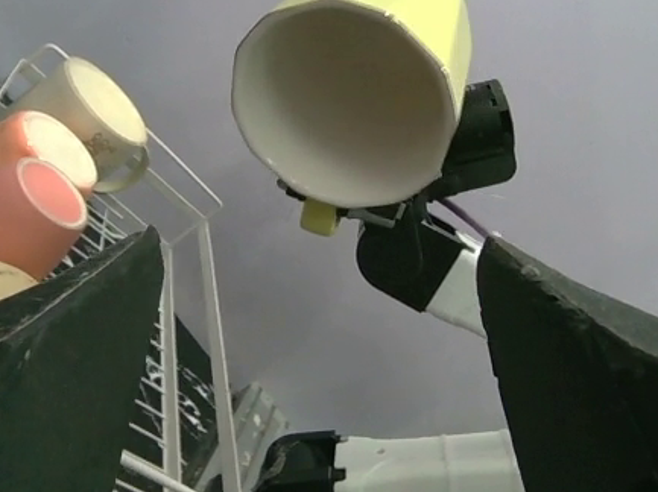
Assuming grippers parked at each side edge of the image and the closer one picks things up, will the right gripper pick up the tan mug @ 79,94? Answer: No.
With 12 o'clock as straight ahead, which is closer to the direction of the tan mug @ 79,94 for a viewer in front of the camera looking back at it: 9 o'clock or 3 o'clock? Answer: 3 o'clock.
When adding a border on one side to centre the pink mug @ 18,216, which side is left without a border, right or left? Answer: Right.
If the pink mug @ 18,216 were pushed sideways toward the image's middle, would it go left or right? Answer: Right.
